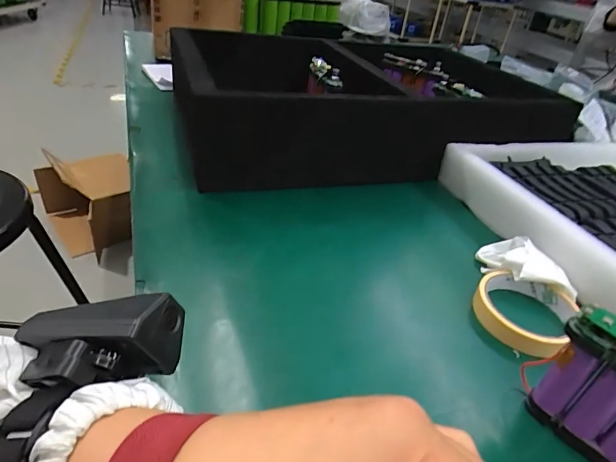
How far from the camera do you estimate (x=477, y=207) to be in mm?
531

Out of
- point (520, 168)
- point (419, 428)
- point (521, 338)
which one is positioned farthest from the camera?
point (520, 168)

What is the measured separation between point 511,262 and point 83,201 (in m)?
1.57

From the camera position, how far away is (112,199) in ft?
4.37

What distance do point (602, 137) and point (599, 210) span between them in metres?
0.33

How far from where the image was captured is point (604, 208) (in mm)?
468

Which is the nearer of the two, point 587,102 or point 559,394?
point 559,394

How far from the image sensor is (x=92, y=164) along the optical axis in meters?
1.42

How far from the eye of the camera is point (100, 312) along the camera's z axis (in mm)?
186

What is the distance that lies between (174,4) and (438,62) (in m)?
0.56

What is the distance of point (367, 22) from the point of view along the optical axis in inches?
44.88

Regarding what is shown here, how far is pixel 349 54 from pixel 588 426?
2.071 feet

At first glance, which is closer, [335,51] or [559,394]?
[559,394]

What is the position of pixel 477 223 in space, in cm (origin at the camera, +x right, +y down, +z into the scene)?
(20.9, -0.9, 50.8)

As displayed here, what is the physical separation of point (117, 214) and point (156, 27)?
66.8cm

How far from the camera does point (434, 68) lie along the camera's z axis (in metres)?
0.75

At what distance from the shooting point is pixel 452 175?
0.57m

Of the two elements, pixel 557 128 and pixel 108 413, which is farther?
pixel 557 128

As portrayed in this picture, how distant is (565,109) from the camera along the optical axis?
0.59m

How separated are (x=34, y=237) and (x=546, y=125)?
868 millimetres

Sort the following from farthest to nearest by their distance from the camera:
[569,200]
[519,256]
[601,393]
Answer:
[569,200] > [519,256] > [601,393]

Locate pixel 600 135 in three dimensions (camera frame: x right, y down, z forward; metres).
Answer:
(0.505, -0.165, 0.712)

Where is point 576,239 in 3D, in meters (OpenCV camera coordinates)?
(0.253, 0.008, 0.389)
